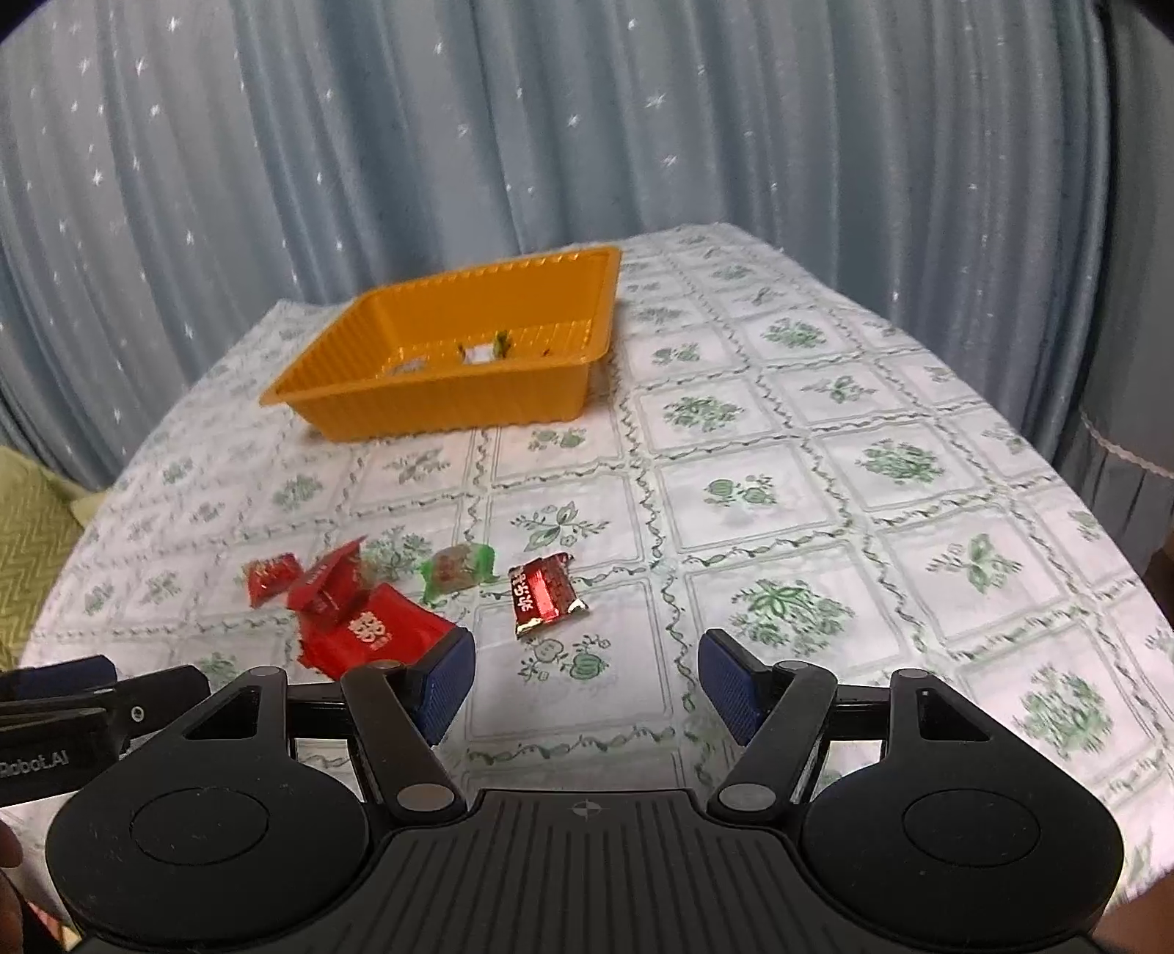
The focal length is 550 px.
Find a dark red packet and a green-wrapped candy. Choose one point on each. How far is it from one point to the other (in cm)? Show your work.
Dark red packet: pixel (545, 593), depth: about 24.5 cm
Green-wrapped candy: pixel (457, 569), depth: about 28.4 cm
Difference across the image: about 5.0 cm
Depth difference = 28.4 - 24.5 = 3.9 cm
Total distance = sqrt(difference across the image^2 + depth difference^2) = sqrt(5.0^2 + 3.9^2) = 6.3 cm
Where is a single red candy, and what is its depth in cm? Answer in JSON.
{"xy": [270, 577], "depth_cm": 28.7}
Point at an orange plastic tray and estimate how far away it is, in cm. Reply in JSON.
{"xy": [309, 368], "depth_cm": 41.6}
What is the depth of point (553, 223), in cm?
78.9
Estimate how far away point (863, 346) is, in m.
0.392
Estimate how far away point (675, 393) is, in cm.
38.1
